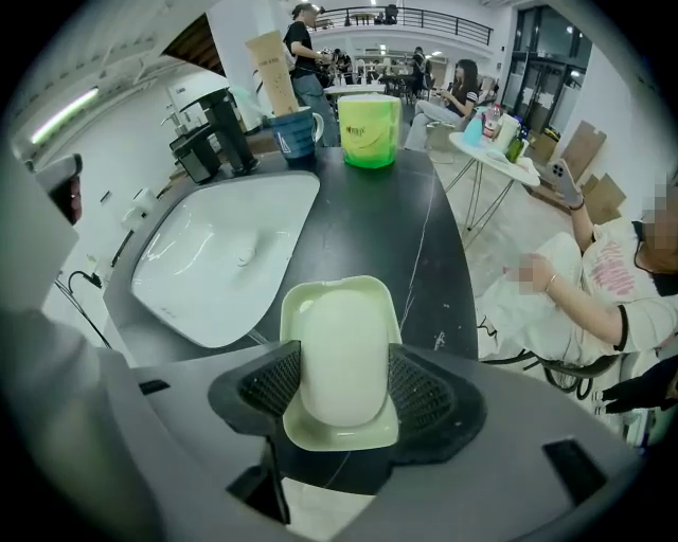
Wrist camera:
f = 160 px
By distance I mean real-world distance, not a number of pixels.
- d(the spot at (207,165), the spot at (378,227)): 17.4 inches
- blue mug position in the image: (298,132)
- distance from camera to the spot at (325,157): 10.7 inches
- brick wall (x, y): No brick wall visible
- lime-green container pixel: (368,130)
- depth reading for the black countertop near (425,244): 6.2 inches
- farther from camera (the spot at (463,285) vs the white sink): The white sink
